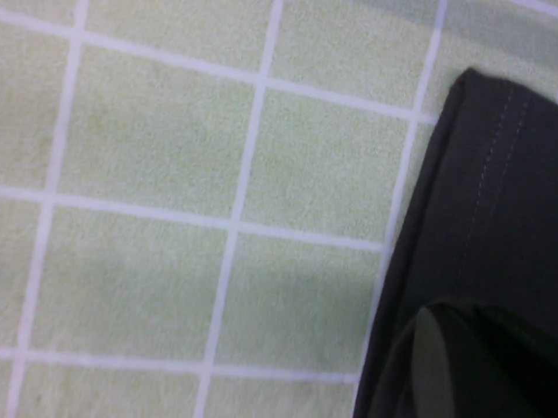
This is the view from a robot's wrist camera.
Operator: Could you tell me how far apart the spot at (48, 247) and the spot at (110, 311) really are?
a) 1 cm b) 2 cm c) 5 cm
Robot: b
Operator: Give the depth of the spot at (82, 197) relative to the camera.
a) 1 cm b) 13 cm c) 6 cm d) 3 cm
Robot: b
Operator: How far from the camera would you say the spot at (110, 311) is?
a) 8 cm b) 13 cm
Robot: b
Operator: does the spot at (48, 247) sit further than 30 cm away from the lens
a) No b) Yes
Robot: a
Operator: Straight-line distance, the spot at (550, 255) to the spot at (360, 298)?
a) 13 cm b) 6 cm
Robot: b
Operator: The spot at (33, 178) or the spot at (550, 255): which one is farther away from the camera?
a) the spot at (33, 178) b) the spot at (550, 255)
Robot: b
